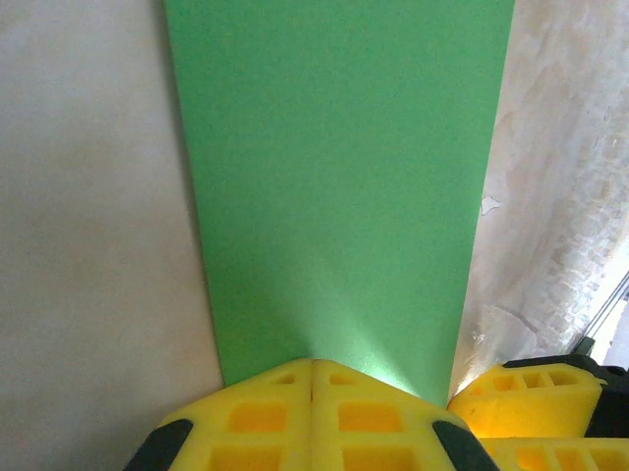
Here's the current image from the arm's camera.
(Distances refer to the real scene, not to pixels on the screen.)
The straight-line distance between point (x=574, y=53) and point (x=267, y=241) is 0.143 m.
The picture puts point (x=419, y=82) at a depth of 0.087 m.
Point (x=300, y=191) lies at a distance from point (x=204, y=450) of about 0.046 m.
From the camera's viewpoint, the closer of point (x=574, y=53) and point (x=204, y=450) is point (x=204, y=450).
